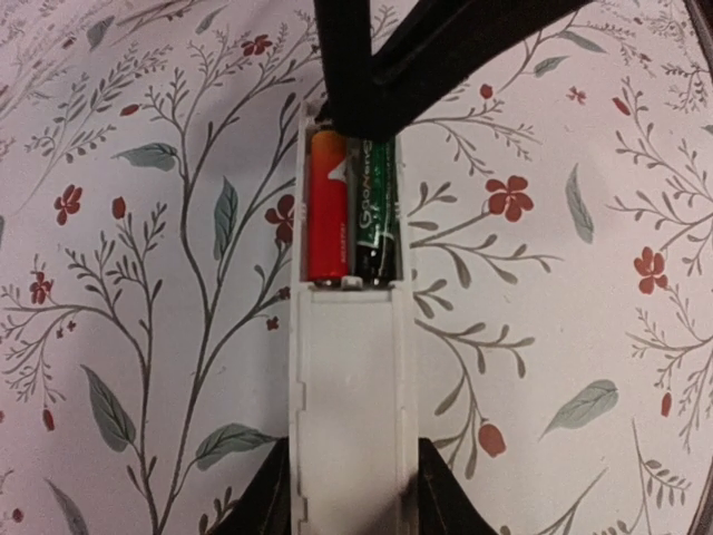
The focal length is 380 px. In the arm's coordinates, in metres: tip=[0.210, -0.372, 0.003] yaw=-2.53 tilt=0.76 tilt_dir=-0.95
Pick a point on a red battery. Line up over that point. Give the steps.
Red battery: at (328, 266)
Where the gripper would land: (354, 454)
Error right in the picture: about -0.006 m
Error up in the picture: about 0.047 m
Picture right, in the arm's axes = (cos(yaw), sin(yaw)) = (cos(-2.53), sin(-2.53)) = (-0.819, -0.574)
Picture up, in the arm's axes = (-sin(yaw), cos(yaw)) = (0.574, -0.819)
Move = error right * picture right + error up * picture up = -0.006 * (-0.819, -0.574) + 0.047 * (0.574, -0.819) = (0.032, -0.035) m
Goal = tip + move = (0.210, -0.372) + (0.032, -0.035) = (0.242, -0.407) m
Distance to move = sqrt(0.032^2 + (-0.035)^2) = 0.047 m
Already lined up (within 0.02 m)? 0.047 >= 0.02, so no
